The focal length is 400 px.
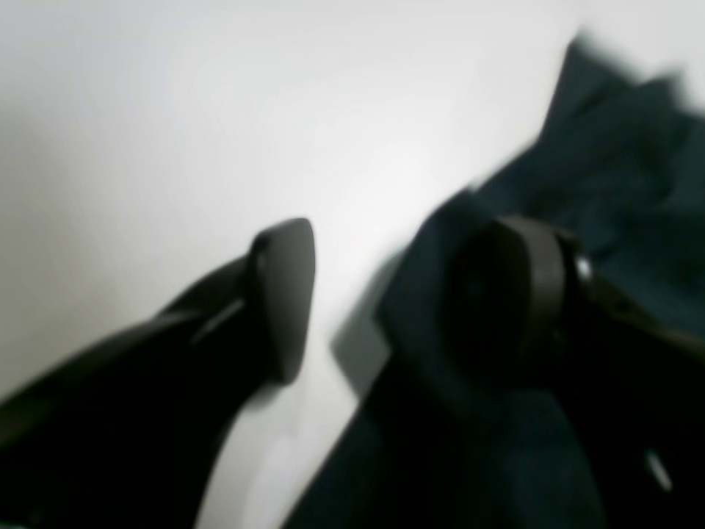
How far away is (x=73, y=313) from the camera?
0.117 m

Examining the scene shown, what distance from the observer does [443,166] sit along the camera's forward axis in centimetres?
15.4

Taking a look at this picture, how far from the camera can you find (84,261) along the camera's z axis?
0.400 ft

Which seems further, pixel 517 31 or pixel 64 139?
pixel 517 31

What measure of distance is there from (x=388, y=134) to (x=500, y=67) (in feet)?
0.230

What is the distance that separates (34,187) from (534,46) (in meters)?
0.205

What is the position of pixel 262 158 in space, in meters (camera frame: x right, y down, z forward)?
(-0.030, -0.036, 0.141)

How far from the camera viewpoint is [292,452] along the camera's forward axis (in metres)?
0.114

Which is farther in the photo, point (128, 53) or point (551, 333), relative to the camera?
point (128, 53)

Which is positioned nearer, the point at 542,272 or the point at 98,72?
the point at 542,272

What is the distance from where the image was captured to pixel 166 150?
13.6 cm

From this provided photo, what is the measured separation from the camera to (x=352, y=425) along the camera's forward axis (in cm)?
11.5

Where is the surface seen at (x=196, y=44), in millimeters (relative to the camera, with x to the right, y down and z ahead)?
(-54, -78, 151)

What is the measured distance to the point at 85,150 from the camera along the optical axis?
0.132 meters

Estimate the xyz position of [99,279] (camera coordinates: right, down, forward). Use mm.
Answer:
(-70, 4, 121)

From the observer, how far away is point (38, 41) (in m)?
0.140

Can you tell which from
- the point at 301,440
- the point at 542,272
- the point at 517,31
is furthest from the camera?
the point at 517,31

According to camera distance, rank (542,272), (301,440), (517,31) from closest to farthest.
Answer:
1. (542,272)
2. (301,440)
3. (517,31)

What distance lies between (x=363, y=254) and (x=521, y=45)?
0.135 metres

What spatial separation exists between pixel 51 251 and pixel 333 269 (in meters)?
0.078

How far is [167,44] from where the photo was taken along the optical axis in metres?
0.148

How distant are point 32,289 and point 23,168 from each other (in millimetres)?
37

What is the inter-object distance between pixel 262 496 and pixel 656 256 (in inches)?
6.50
